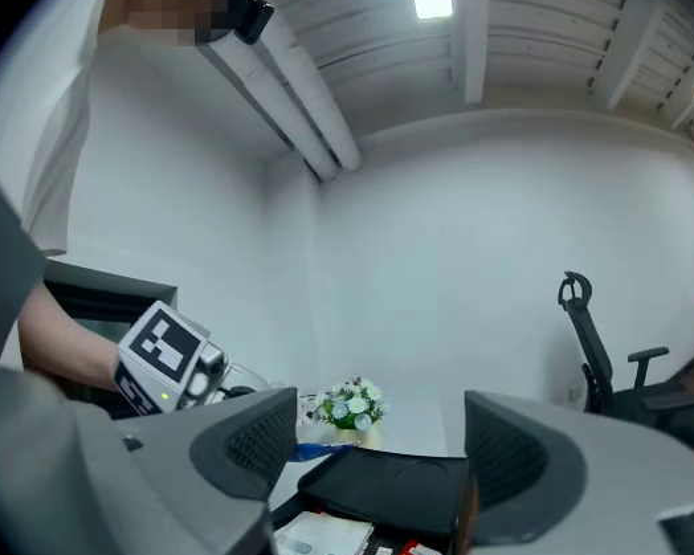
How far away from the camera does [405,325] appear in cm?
116.6

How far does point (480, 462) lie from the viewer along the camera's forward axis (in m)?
0.05

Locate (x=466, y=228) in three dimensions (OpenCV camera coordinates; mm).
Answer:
(747, -327, 1116)

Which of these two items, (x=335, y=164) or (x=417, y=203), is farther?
(x=335, y=164)

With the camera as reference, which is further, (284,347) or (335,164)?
(335,164)

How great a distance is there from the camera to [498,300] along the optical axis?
95.4cm

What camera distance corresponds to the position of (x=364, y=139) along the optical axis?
149.0cm

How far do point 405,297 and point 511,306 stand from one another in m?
0.65

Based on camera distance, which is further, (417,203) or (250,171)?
(250,171)

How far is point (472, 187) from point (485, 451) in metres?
1.51

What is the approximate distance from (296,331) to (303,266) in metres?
0.41

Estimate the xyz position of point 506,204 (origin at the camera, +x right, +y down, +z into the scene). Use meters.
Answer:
(1.014, -0.504, 1.025)

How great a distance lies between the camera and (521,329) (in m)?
0.86

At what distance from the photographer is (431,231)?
3.982 ft

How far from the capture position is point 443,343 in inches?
41.15

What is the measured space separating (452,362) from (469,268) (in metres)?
0.58

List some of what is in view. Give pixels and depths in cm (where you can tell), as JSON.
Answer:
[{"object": "open black box", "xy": [387, 484]}, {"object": "white packet", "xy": [321, 543]}, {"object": "small pale bouquet", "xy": [347, 403], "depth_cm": 40.4}, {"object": "blue packet", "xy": [321, 449]}]

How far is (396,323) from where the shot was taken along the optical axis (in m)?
1.19
